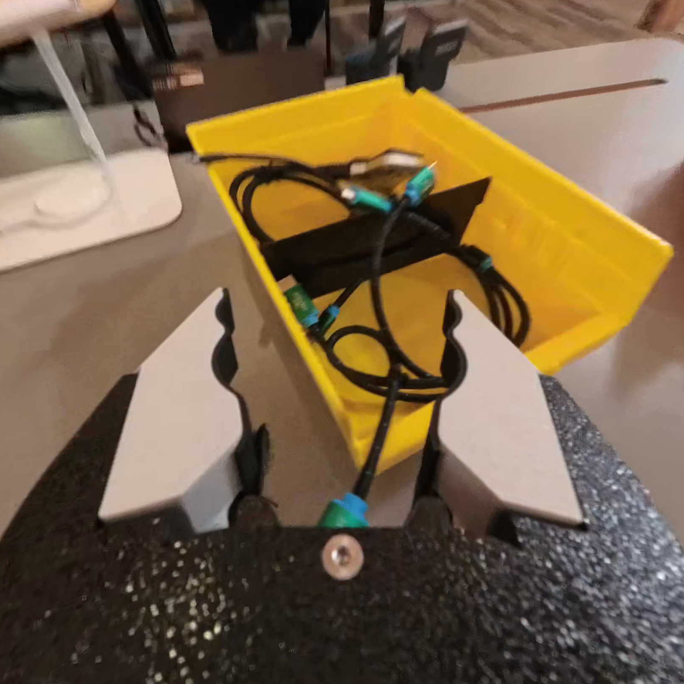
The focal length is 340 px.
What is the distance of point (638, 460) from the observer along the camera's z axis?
23.1 centimetres

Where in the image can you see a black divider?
[372,241]

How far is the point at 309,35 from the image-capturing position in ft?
5.882

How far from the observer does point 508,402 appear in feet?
0.267

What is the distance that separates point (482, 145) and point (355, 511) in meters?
0.278

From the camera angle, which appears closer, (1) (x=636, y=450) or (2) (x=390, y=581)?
(2) (x=390, y=581)

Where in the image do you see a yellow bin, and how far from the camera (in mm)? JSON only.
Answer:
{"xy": [556, 249], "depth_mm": 243}

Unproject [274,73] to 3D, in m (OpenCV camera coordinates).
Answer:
(-0.100, -0.400, 0.480)

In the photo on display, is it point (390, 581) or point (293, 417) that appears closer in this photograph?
point (390, 581)

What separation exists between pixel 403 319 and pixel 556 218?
13.1 centimetres

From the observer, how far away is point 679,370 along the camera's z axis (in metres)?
0.264

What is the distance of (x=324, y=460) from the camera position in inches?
9.17

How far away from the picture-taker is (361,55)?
0.469 meters

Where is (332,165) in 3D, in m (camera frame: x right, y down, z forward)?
(-0.009, -0.163, 0.304)

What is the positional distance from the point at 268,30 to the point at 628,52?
269.0cm

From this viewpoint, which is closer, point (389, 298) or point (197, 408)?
point (197, 408)

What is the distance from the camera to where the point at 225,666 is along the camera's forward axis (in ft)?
0.139

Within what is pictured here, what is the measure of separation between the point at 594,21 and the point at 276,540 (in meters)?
4.290

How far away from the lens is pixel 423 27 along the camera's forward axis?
2.693 metres
